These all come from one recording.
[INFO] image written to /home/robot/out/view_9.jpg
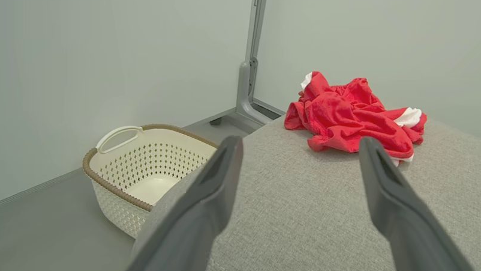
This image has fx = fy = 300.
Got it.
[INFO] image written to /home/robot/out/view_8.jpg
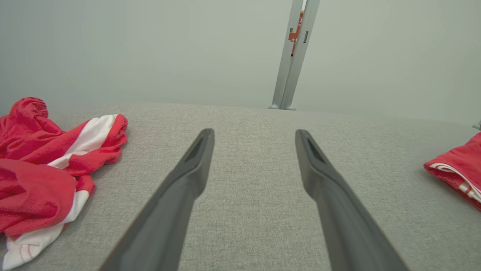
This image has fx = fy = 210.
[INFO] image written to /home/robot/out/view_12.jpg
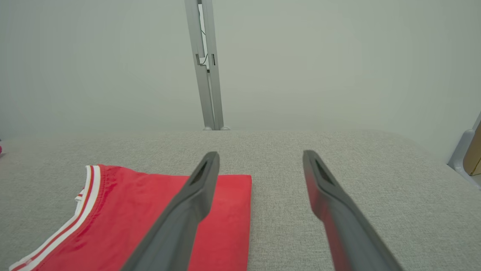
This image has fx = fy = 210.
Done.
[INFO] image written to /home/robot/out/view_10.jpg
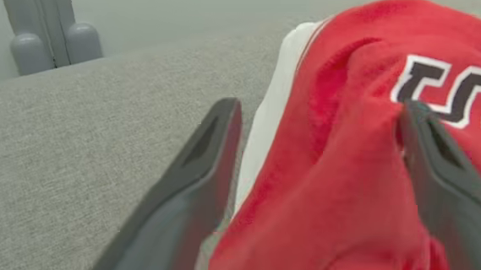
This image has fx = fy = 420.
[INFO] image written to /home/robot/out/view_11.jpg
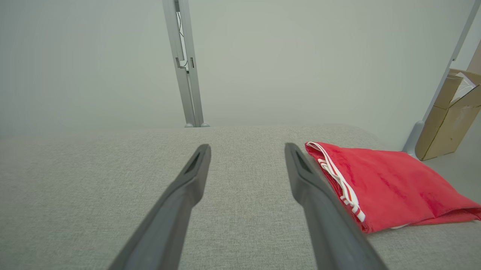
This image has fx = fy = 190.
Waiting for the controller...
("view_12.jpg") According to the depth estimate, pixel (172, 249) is 63 millimetres from the camera.
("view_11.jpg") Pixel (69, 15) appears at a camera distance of 583 millimetres.
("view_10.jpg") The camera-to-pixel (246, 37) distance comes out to 387 millimetres.
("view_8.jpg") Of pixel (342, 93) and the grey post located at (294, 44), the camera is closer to the grey post located at (294, 44).
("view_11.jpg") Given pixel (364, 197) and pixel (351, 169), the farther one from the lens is pixel (351, 169).
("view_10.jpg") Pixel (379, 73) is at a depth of 116 millimetres.
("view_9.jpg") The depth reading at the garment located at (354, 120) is 375 millimetres.
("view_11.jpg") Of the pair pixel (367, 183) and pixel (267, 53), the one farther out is pixel (267, 53).
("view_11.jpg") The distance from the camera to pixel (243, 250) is 206 millimetres.
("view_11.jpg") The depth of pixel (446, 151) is 911 millimetres.
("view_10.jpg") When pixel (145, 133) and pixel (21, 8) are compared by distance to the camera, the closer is pixel (145, 133).
